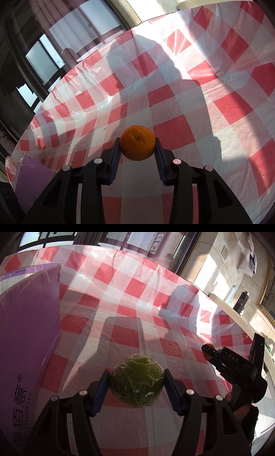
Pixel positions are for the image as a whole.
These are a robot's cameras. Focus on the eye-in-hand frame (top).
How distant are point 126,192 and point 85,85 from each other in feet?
0.98

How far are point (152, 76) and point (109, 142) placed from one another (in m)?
0.20

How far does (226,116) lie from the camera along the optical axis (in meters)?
0.12

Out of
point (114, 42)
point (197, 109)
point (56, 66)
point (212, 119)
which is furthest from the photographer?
point (56, 66)

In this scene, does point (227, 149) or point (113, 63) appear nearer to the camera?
point (227, 149)

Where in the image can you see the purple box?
(31, 175)

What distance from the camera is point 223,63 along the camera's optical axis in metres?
0.15

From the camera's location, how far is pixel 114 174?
2.83 inches

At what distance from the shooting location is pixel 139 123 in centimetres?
20.4

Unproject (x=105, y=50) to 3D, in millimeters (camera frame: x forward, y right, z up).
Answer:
(252, -85, 165)

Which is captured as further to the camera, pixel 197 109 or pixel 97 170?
pixel 197 109

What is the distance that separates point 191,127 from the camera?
141 millimetres

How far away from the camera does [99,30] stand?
1522mm

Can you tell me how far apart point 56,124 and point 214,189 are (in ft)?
1.63

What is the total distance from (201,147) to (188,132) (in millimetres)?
30

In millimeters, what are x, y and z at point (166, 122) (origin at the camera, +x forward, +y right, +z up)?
(172, 48, -18)

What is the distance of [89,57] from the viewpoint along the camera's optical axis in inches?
10.25

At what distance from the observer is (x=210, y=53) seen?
0.18m
